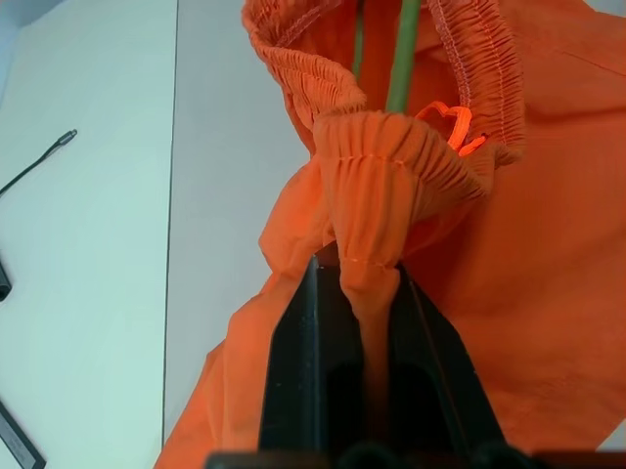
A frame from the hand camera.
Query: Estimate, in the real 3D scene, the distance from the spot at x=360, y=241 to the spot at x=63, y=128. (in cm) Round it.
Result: 58 centimetres
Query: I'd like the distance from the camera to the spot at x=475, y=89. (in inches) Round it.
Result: 5 inches
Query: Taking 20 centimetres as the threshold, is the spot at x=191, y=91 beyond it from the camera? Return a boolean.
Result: true
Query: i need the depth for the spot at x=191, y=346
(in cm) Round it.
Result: 30 centimetres
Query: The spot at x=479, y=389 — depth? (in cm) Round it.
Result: 6 centimetres
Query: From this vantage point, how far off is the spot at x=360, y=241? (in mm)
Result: 64 millimetres
